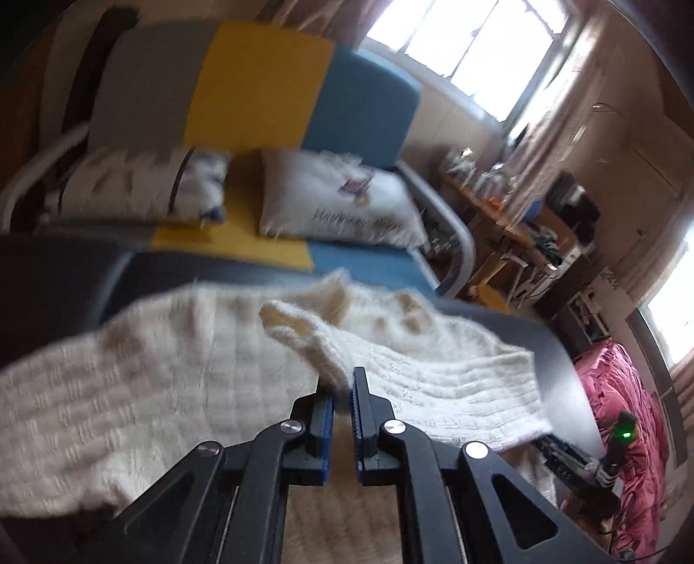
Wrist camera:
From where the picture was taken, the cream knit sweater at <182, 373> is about 16.1cm away.
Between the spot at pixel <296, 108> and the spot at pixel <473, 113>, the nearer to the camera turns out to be the spot at pixel <296, 108>.
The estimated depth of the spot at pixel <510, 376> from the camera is 29.4cm.
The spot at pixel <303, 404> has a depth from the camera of 9.7cm.
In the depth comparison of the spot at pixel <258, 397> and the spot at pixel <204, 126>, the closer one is the spot at pixel <258, 397>.
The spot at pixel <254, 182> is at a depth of 77.9cm.
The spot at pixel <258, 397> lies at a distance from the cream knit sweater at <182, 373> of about 5.9cm.
